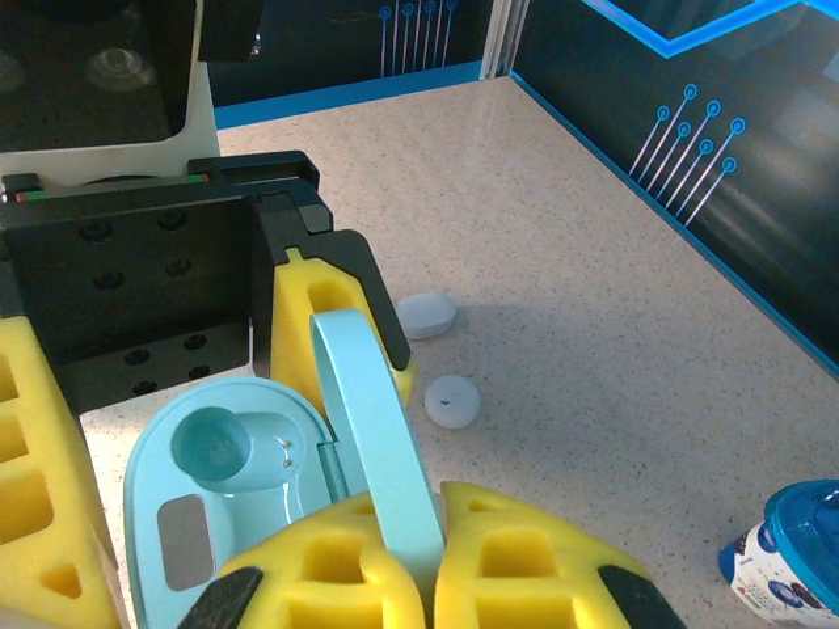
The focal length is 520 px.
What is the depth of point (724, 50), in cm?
55.8
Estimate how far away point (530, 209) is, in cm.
63.6
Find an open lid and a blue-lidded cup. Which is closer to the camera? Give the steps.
Open lid: at (374, 419), depth: about 7.1 cm
Blue-lidded cup: at (787, 551), depth: about 32.2 cm
Comparison: 7.1 < 32.2
Answer: open lid
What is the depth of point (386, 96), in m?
0.773
